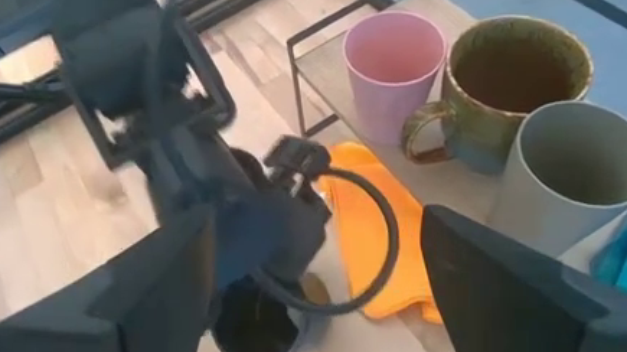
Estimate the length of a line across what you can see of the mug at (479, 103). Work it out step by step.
Physical span ≈ 15.2 cm
Edges: (414, 162), (562, 29)
Span in pixels = sqrt((562 - 414)^2 + (162 - 29)^2) = 199 px
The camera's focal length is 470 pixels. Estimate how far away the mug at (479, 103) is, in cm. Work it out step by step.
Depth = focal length * physical span / span in pixels = 470 * 15.2 / 199 = 35.9 cm
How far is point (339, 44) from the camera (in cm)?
53.3
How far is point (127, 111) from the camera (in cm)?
28.1
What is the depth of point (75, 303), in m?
0.061
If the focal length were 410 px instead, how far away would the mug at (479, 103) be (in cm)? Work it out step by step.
Depth = focal length * physical span / span in pixels = 410 * 15.2 / 199 = 31.3 cm
